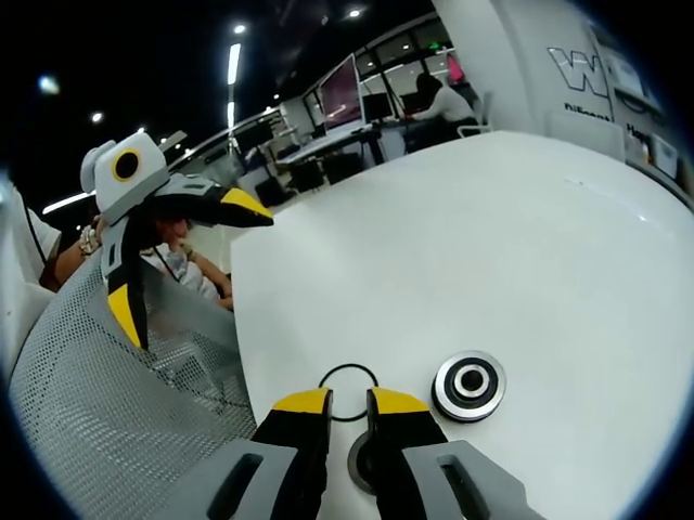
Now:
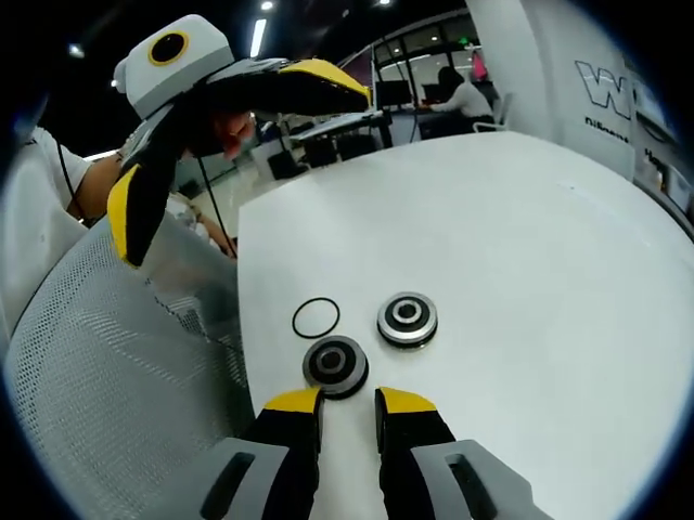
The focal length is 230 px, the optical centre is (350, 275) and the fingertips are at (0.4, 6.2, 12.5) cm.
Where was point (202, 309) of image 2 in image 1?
[202, 354]
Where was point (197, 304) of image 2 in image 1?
[197, 350]
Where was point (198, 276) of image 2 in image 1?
[194, 326]
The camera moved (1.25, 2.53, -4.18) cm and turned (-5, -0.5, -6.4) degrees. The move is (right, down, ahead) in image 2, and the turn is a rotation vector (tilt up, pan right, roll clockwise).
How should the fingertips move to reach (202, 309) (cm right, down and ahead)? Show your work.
Same point in image 1: (202, 354)
Lens distortion: too large to triangulate
Estimated depth ≈ 21.0 cm
Right of the camera ≈ -16.0 cm
Down from the camera ≈ 3.6 cm
Offset = (right, down, depth) - fingertips = (-16.0, 3.6, 21.0) - (0.4, 6.2, 12.5) = (-16.4, -2.6, 8.5) cm
Is that point where the fingertips would close? no
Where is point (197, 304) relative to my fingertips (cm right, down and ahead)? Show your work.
Same point in image 1: (197, 350)
Lens distortion: too large to triangulate
Estimated depth ≈ 20.8 cm
Right of the camera ≈ -16.5 cm
Down from the camera ≈ 3.1 cm
Offset = (right, down, depth) - fingertips = (-16.5, 3.1, 20.8) - (0.4, 6.2, 12.5) = (-16.9, -3.1, 8.3) cm
Is that point where the fingertips would close? no
